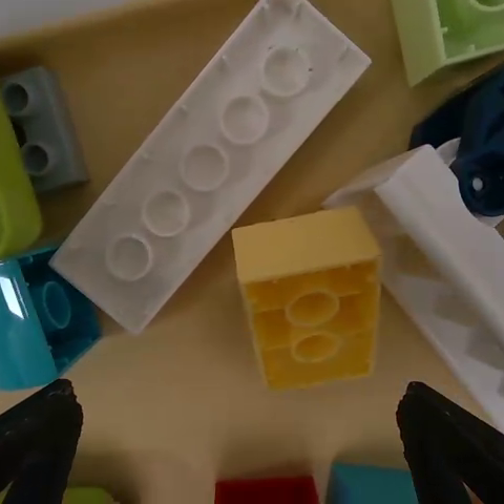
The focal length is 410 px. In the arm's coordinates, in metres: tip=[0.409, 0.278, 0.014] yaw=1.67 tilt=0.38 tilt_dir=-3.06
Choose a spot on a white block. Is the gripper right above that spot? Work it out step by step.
White block: pixel (468, 279)
Going straight down, the gripper lands at: (237, 357)
Gap right in the picture: about 0.047 m
Gap up in the picture: about 0.030 m
Picture right, in the arm's axes = (cos(yaw), sin(yaw)) = (cos(1.67), sin(1.67)) = (-0.099, 0.995)
Picture up, in the arm's axes = (-sin(yaw), cos(yaw)) = (-0.995, -0.099)
Move = gap right * picture right + gap up * picture up = 0.047 * (-0.099, 0.995) + 0.030 * (-0.995, -0.099) = (-0.035, 0.044) m
Target = tip + move = (0.409, 0.278) + (-0.035, 0.044) = (0.374, 0.322) m
Length of the move = sqrt((-0.035)^2 + 0.044^2) = 0.056 m
Lined up (within 0.02 m)? 0.056 >= 0.02, so no
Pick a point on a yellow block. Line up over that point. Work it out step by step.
Yellow block: pixel (313, 324)
Going straight down, the gripper lands at: (237, 357)
Gap right in the picture: about 0.020 m
Gap up in the picture: about 0.016 m
Picture right, in the arm's axes = (cos(yaw), sin(yaw)) = (cos(1.67), sin(1.67)) = (-0.099, 0.995)
Picture up, in the arm's axes = (-sin(yaw), cos(yaw)) = (-0.995, -0.099)
Move = gap right * picture right + gap up * picture up = 0.020 * (-0.099, 0.995) + 0.016 * (-0.995, -0.099) = (-0.018, 0.018) m
Target = tip + move = (0.409, 0.278) + (-0.018, 0.018) = (0.391, 0.296) m
Length of the move = sqrt((-0.018)^2 + 0.018^2) = 0.025 m
Lined up before the move (within 0.02 m)? 0.025 >= 0.02, so no
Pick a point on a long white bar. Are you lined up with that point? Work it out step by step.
Long white bar: pixel (212, 163)
Going straight down, the gripper lands at: (237, 357)
Gap right in the picture: about -0.006 m
Gap up in the picture: about 0.058 m
Picture right, in the arm's axes = (cos(yaw), sin(yaw)) = (cos(1.67), sin(1.67)) = (-0.099, 0.995)
Picture up, in the arm's axes = (-sin(yaw), cos(yaw)) = (-0.995, -0.099)
Move = gap right * picture right + gap up * picture up = -0.006 * (-0.099, 0.995) + 0.058 * (-0.995, -0.099) = (-0.057, -0.012) m
Target = tip + move = (0.409, 0.278) + (-0.057, -0.012) = (0.352, 0.266) m
Length of the move = sqrt((-0.057)^2 + (-0.012)^2) = 0.058 m
Lined up (within 0.02 m)? 0.058 >= 0.02, so no
